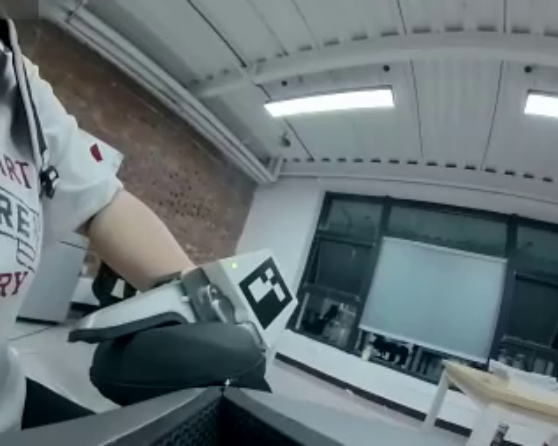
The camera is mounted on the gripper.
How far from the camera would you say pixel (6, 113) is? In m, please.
0.162 metres

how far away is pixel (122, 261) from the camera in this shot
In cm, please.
29.2 centimetres

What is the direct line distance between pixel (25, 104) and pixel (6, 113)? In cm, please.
2.2 centimetres

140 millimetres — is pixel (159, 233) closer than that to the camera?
no

